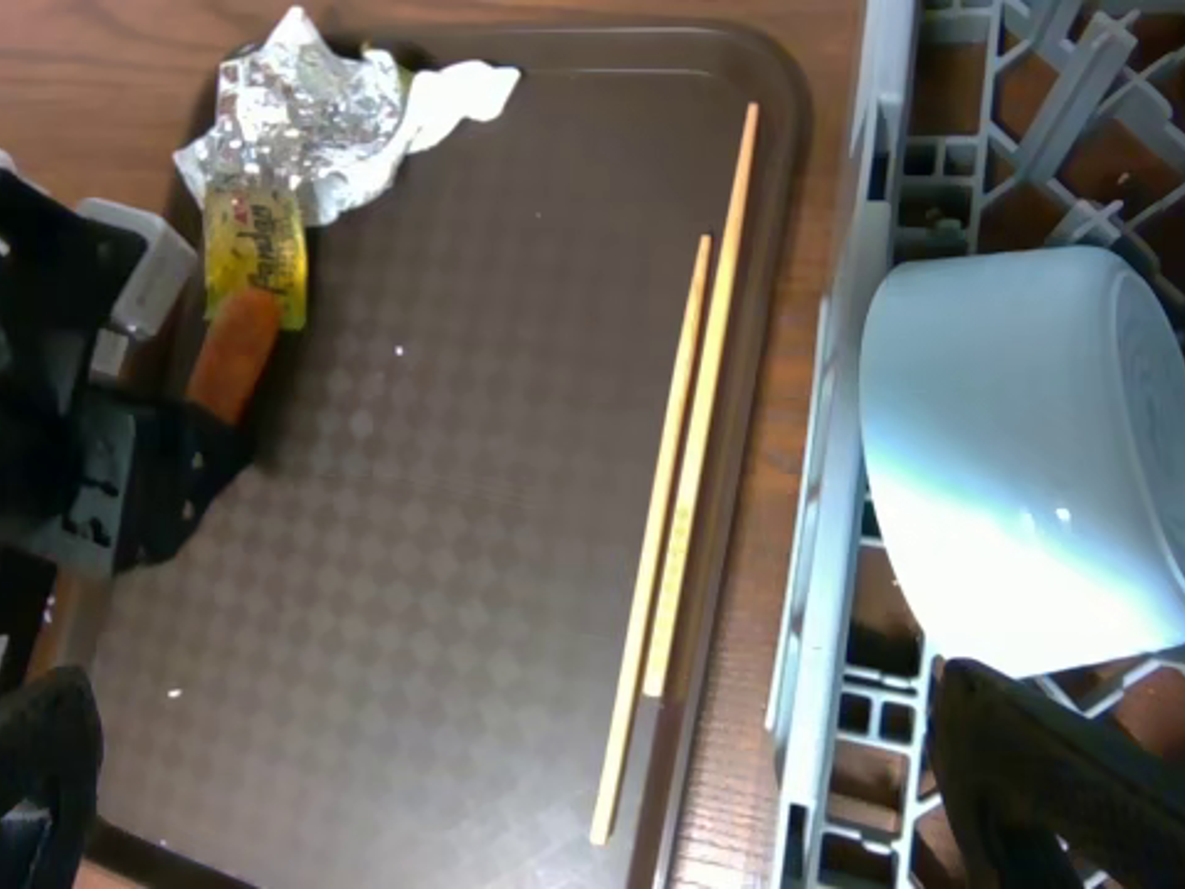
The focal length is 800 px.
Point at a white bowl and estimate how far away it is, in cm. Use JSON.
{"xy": [1038, 453], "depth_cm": 17.2}
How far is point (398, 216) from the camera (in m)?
0.378
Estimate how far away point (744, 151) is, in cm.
32.6
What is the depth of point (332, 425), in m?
0.371
